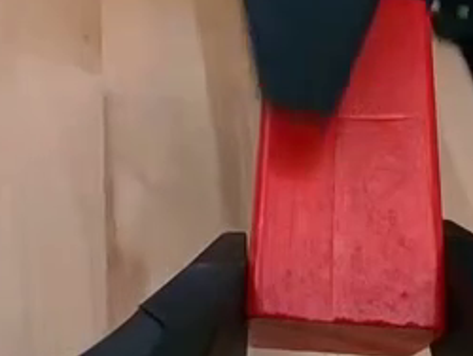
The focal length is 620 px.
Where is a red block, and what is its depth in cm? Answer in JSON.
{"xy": [345, 201], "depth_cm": 8.9}
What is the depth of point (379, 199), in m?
0.09
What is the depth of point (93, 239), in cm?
21.0
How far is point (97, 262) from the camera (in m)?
0.21
